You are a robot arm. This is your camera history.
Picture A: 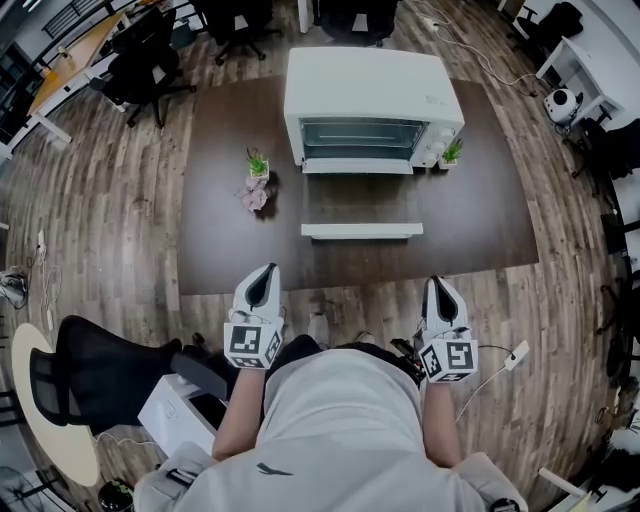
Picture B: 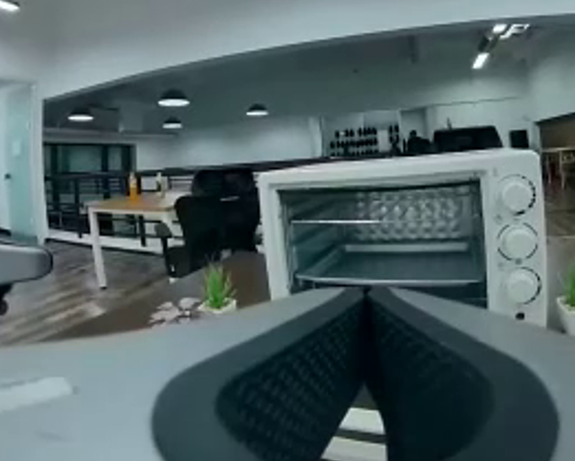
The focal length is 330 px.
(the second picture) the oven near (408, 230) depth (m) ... 0.68
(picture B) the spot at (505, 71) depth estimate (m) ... 3.18
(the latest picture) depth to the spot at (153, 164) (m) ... 5.10
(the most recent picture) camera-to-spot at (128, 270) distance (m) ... 3.35
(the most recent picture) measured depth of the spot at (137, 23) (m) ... 3.11
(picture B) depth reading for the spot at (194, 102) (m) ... 4.61
